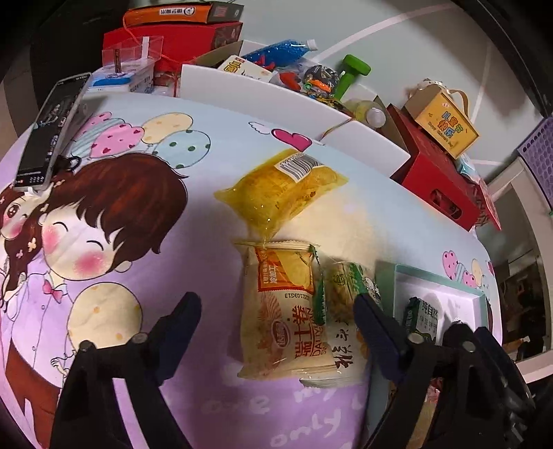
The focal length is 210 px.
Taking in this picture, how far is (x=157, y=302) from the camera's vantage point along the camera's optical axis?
127 mm

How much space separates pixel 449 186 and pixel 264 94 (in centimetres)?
43.6

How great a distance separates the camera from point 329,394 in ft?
0.439

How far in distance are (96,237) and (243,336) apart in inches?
5.38

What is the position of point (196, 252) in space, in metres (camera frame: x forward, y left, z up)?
(0.153, 0.060, -0.011)

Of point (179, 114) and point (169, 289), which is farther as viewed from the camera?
point (179, 114)

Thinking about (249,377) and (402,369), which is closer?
(402,369)

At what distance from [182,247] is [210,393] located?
10.9 centimetres

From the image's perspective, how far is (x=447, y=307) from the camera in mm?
220

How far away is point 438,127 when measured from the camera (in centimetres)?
38.8

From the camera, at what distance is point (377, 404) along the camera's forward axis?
0.407ft

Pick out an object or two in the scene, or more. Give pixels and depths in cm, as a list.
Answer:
- yellow bag (280, 190): 15.4 cm
- orange-labelled bread pack (283, 311): 12.4 cm
- green-trimmed cracker pack (349, 286): 14.6 cm
- cartoon tablecloth (109, 314): 10.8 cm

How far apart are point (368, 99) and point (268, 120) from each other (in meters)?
0.391

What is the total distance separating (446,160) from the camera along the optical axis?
0.404 meters

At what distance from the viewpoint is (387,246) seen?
226 mm

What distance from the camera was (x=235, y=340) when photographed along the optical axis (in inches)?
5.29

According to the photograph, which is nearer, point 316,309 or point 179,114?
point 316,309

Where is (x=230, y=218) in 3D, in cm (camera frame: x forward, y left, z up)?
(17.5, 3.8, 1.6)
